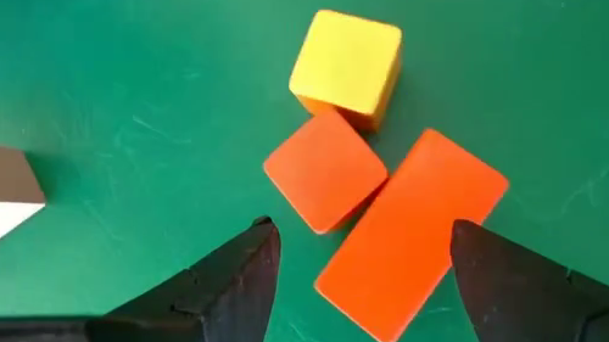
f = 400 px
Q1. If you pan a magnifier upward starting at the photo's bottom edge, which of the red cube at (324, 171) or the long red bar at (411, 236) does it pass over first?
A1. the long red bar

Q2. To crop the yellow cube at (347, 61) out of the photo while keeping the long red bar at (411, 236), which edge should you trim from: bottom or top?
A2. top

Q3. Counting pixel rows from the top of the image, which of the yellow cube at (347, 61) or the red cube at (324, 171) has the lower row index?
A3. the yellow cube

